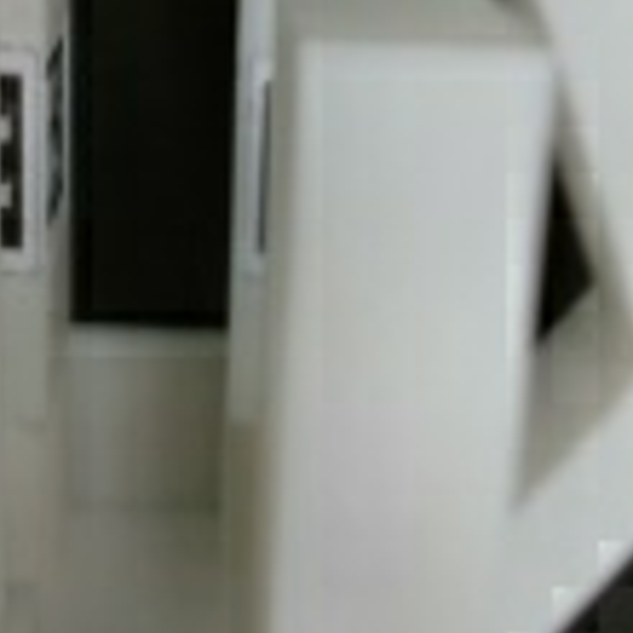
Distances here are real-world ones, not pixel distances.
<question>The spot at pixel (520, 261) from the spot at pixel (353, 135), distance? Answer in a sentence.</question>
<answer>The estimated distance from the spot at pixel (353, 135) to the spot at pixel (520, 261) is 2.3 cm.</answer>
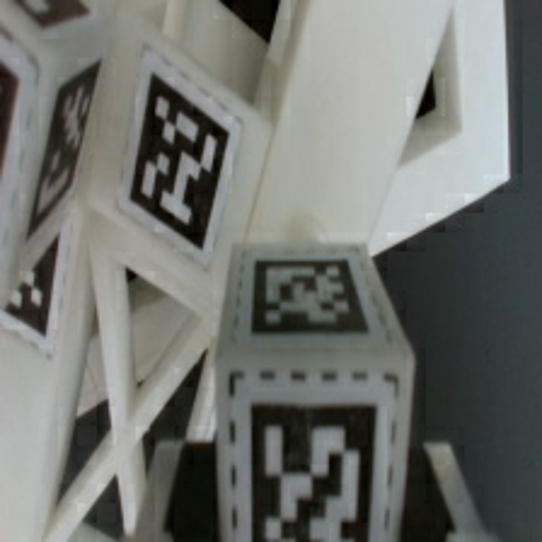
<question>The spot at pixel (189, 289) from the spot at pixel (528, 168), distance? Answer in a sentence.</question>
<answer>The estimated distance from the spot at pixel (528, 168) to the spot at pixel (189, 289) is 18.6 cm.</answer>
